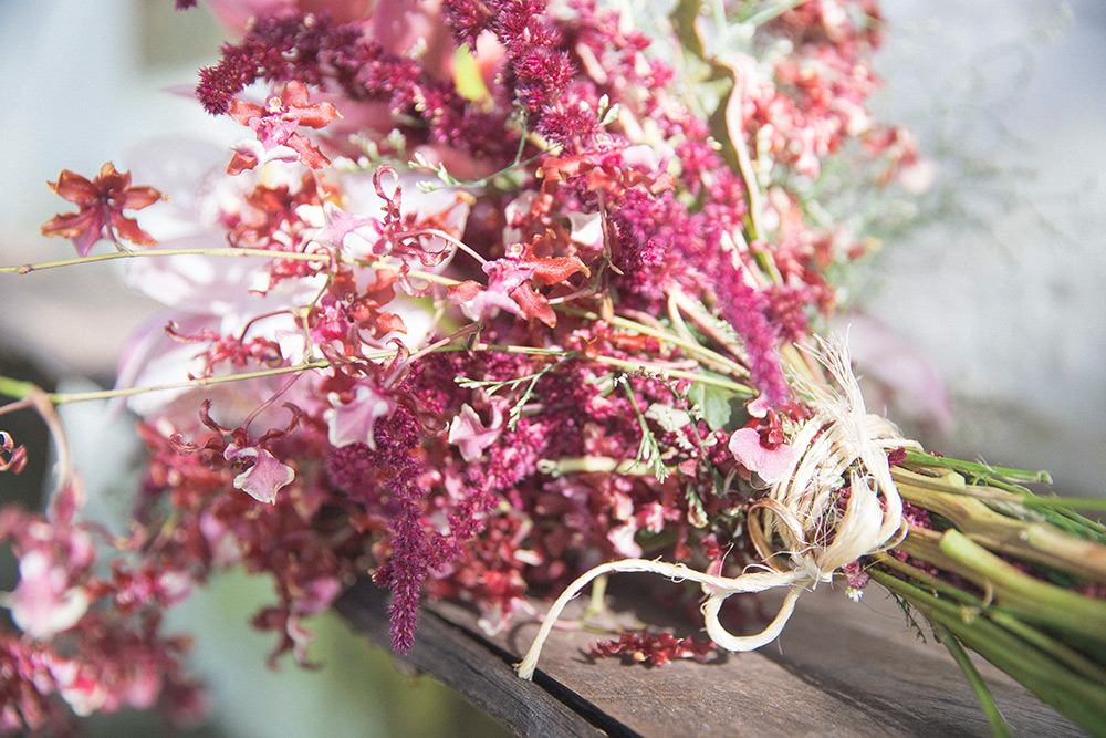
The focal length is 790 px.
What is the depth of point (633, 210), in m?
0.268
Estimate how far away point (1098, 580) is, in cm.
21.8
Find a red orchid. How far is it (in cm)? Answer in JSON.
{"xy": [101, 209], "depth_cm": 28.0}
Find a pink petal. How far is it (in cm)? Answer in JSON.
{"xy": [260, 474], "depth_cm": 25.9}
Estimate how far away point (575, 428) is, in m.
0.308
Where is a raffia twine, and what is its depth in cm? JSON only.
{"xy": [794, 513], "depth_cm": 27.3}
